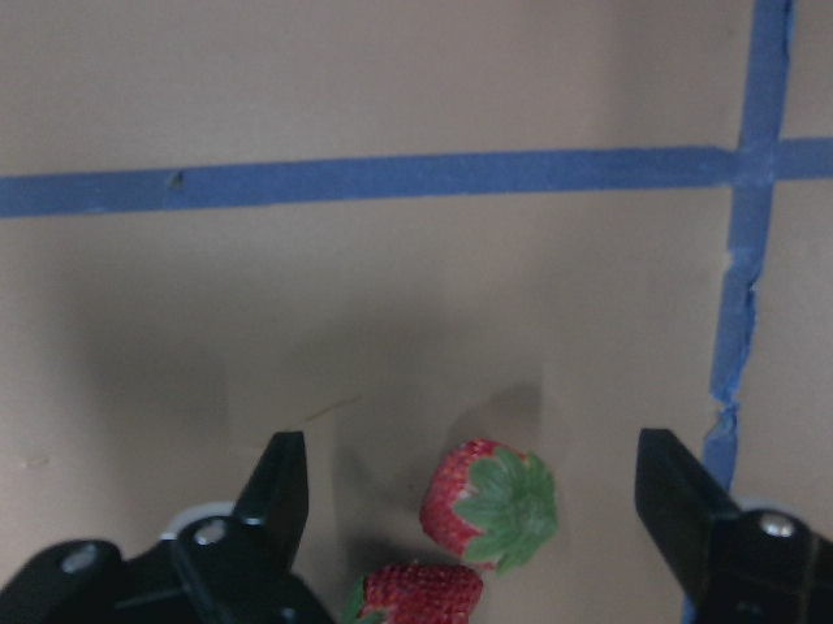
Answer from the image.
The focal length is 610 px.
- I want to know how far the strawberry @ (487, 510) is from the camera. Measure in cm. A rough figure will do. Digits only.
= 14
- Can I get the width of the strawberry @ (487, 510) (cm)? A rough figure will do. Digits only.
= 3
